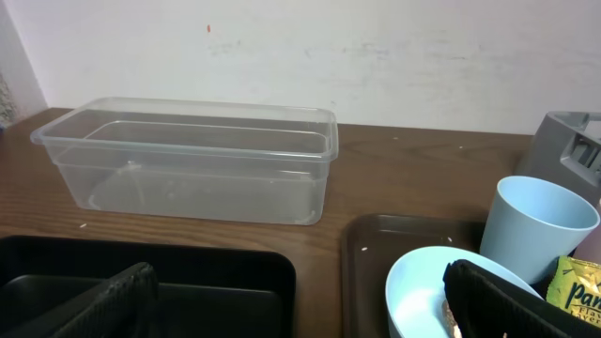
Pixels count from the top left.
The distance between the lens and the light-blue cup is 245 mm.
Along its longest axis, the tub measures 295 mm.
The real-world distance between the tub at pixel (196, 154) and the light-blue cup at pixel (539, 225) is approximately 309 mm.
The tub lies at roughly 304 mm from the camera.
